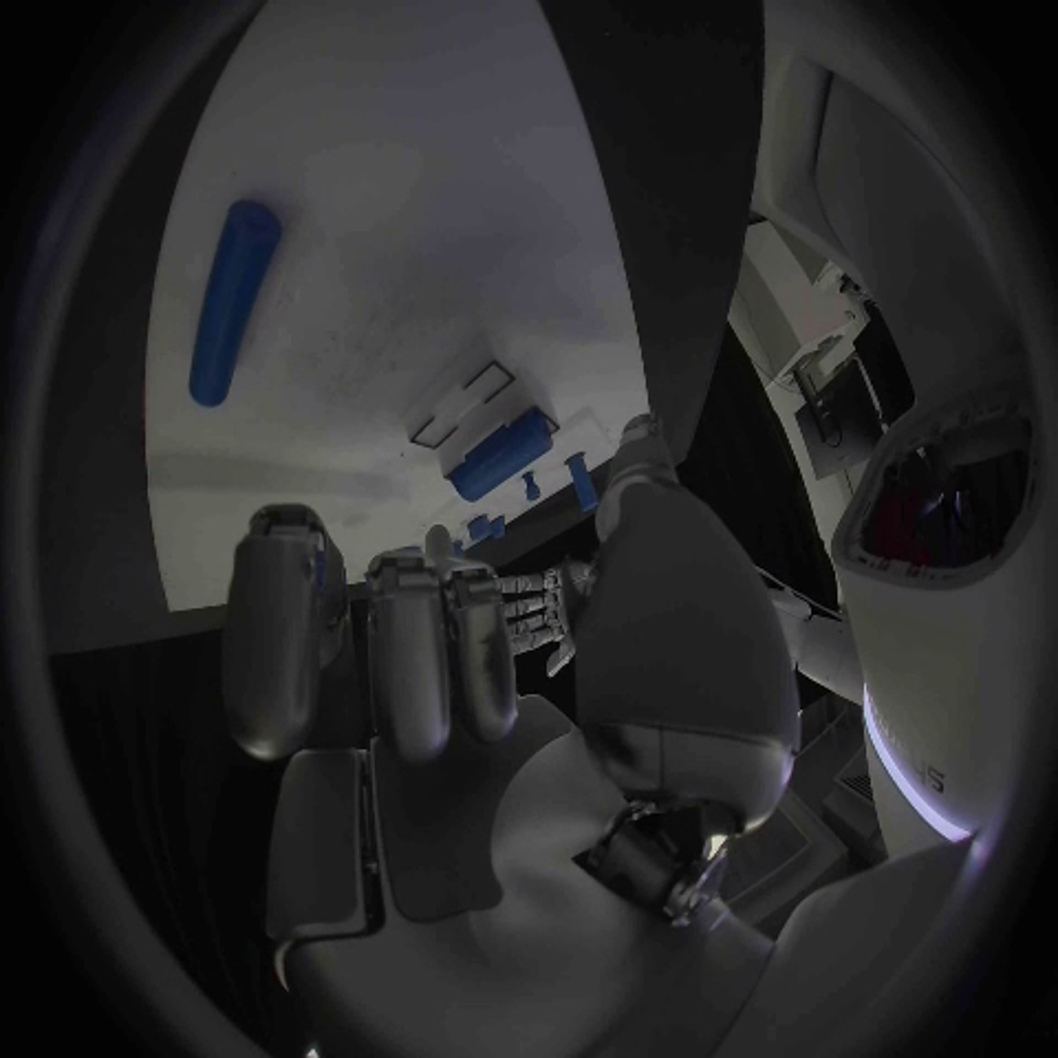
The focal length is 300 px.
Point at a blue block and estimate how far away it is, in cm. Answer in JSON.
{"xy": [527, 439], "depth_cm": 14.9}
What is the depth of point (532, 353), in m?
0.140
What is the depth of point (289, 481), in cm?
12.2
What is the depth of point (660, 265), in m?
0.115
